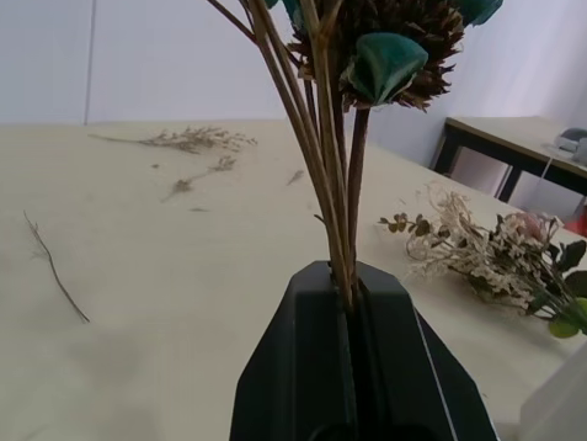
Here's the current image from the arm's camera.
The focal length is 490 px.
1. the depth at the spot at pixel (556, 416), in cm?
24.1cm.
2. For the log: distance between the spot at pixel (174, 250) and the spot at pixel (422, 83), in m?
About 0.303m.
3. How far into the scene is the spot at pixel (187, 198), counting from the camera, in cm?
The spot at pixel (187, 198) sits about 47.1cm away.
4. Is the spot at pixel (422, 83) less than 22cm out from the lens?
yes
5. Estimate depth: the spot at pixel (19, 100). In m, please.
Roughly 0.540m.
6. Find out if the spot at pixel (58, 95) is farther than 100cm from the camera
no
